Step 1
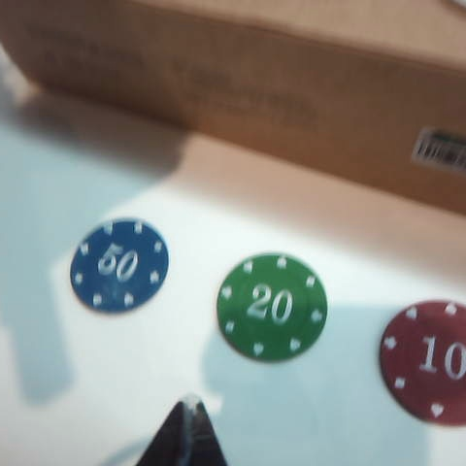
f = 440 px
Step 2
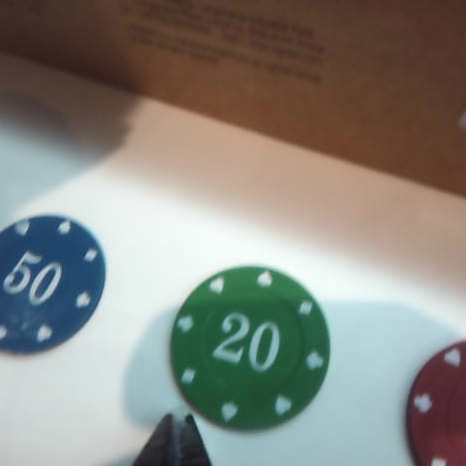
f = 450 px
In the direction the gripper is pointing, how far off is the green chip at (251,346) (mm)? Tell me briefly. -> 18mm or so.
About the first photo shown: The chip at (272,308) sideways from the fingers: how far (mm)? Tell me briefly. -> About 22mm right.
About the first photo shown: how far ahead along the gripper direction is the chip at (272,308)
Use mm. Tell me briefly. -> About 55mm.
